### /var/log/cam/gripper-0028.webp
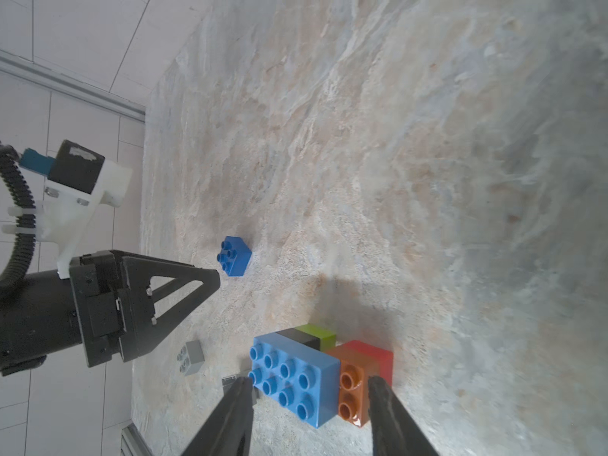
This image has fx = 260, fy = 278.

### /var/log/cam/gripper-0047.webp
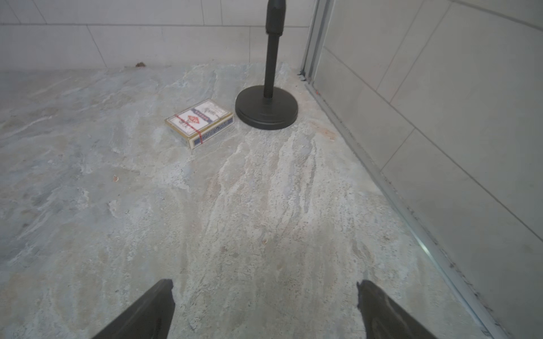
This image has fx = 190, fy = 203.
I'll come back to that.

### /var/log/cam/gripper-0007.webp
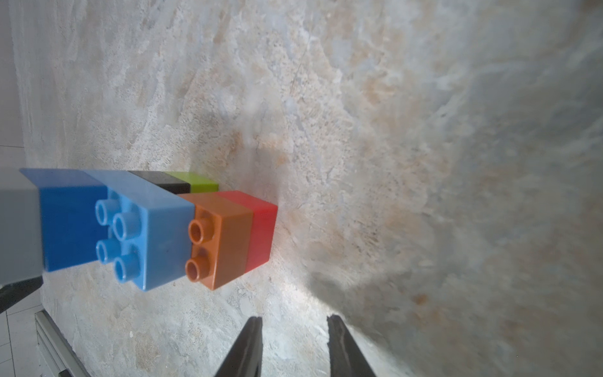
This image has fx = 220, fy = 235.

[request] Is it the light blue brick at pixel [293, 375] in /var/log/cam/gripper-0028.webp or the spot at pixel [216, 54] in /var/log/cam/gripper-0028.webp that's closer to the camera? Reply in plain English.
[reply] the light blue brick at pixel [293, 375] in /var/log/cam/gripper-0028.webp
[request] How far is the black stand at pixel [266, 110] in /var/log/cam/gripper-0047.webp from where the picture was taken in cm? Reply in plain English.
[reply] It's 33.7cm away.
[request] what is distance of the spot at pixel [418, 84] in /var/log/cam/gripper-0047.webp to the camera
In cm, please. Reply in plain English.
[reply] Around 24.9cm.
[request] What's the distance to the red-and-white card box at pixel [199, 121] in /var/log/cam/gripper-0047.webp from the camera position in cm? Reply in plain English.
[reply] Maybe 30.0cm.
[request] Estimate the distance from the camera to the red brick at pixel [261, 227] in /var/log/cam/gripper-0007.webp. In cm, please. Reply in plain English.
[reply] 11.2cm from the camera.
